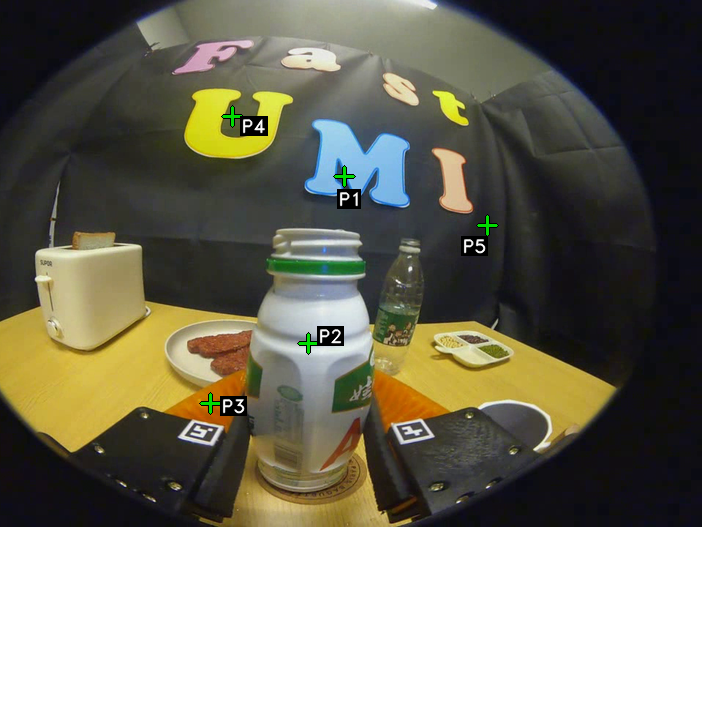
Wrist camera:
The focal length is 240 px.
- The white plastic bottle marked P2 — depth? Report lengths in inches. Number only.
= 3.2
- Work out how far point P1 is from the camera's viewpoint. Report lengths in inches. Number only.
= 26.9
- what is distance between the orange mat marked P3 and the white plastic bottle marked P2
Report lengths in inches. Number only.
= 2.5
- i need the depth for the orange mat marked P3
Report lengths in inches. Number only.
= 3.1
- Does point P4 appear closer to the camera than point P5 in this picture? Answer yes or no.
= yes
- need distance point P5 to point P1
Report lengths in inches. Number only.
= 23.7
